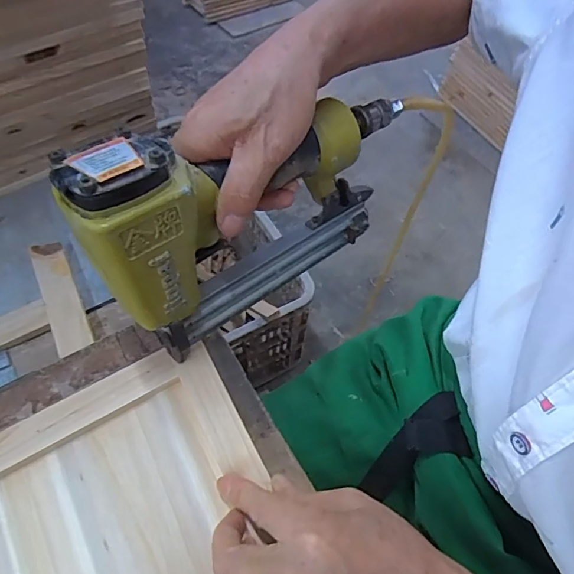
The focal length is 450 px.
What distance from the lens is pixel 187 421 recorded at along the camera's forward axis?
0.325 m

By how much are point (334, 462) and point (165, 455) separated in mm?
146

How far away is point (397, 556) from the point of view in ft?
0.779

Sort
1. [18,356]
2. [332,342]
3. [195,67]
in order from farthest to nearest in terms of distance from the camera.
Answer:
[195,67] → [332,342] → [18,356]

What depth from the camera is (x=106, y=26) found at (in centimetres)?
39.9

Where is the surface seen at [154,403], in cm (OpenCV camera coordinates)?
(-9.7, 8.6, 33.2)

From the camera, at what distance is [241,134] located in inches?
9.92

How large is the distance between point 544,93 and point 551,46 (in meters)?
0.025

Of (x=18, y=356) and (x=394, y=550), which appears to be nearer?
(x=394, y=550)

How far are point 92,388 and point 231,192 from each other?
18.6cm

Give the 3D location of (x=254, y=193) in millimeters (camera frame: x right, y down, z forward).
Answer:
(-18, -53, 260)

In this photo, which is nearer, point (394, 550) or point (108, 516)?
point (394, 550)

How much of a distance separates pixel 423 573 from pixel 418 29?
34.9 centimetres

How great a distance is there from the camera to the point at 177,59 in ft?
5.769

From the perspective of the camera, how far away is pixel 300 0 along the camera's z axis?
2096 mm

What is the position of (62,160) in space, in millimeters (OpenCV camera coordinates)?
(-110, -62, 222)

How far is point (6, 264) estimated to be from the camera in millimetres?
414

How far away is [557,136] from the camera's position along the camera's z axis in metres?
0.244

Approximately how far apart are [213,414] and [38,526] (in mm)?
129

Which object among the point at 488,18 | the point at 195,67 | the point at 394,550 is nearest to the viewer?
the point at 394,550

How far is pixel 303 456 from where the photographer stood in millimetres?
386

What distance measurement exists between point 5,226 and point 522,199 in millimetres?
445

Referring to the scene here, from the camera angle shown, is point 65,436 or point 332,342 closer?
point 65,436
